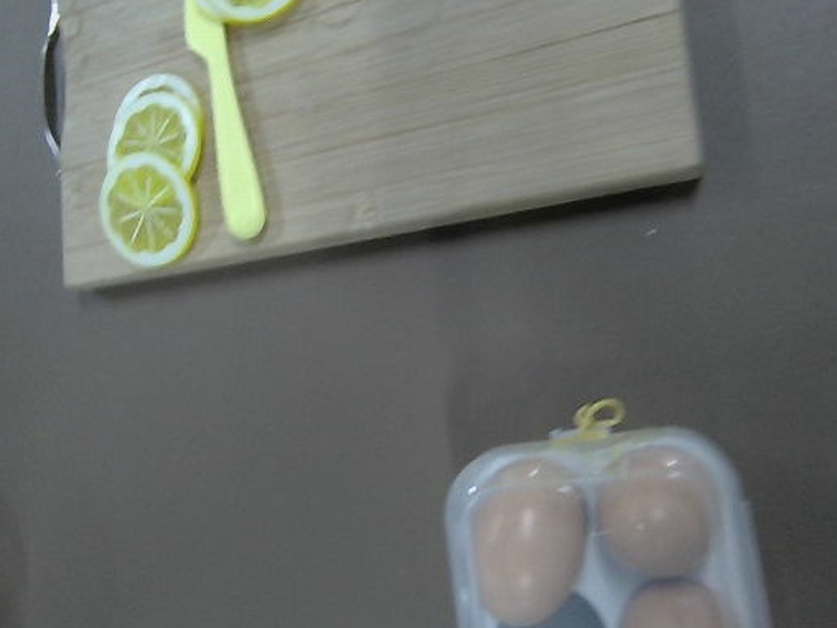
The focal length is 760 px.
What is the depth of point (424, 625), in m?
0.341
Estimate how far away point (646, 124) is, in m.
0.302
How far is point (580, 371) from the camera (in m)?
0.321
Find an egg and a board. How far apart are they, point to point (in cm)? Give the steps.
Egg: pixel (529, 523), depth ≈ 26.5 cm
Board: pixel (475, 61), depth ≈ 33.3 cm
Difference across the image ≈ 18.1 cm
Depth difference = 33.3 - 26.5 = 6.8 cm
Total distance = √(difference across the image² + depth difference²) = √(18.1² + 6.8²) = 19.3 cm
